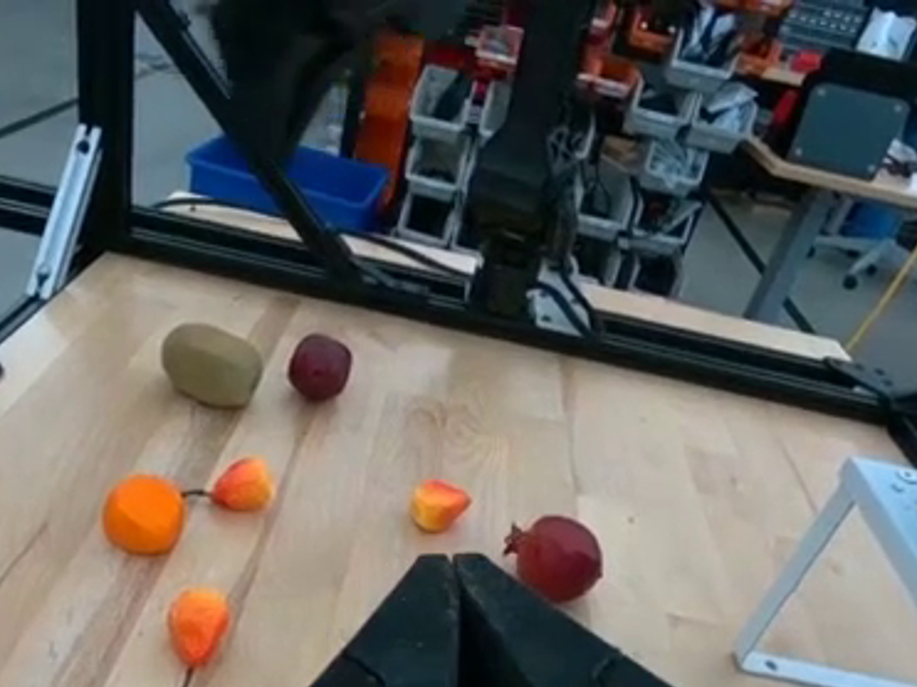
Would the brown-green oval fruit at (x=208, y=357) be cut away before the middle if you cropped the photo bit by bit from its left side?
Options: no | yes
yes
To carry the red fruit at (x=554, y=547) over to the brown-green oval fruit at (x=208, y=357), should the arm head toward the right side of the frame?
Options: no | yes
no
